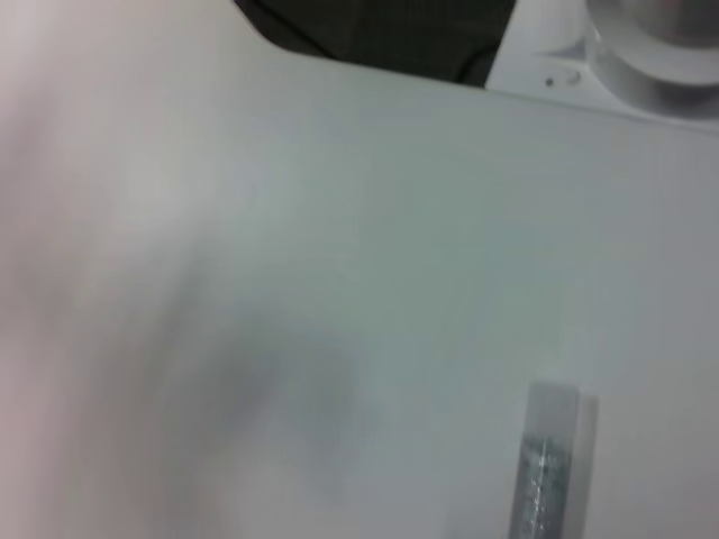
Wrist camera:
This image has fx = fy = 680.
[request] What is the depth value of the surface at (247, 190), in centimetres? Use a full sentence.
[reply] The surface at (247, 190) is at a depth of 28.1 centimetres.
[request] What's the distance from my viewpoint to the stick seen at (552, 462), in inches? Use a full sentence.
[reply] Along the camera's viewing axis, the stick seen at (552, 462) is 8.7 inches out.
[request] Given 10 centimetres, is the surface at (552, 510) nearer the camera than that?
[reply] No
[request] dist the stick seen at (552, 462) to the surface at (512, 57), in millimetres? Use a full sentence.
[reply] As the crow flies, the stick seen at (552, 462) to the surface at (512, 57) is 603 millimetres.
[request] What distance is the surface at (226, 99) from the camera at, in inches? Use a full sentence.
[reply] The surface at (226, 99) has a depth from the camera of 11.6 inches.
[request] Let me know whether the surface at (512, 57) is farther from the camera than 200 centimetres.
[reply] No
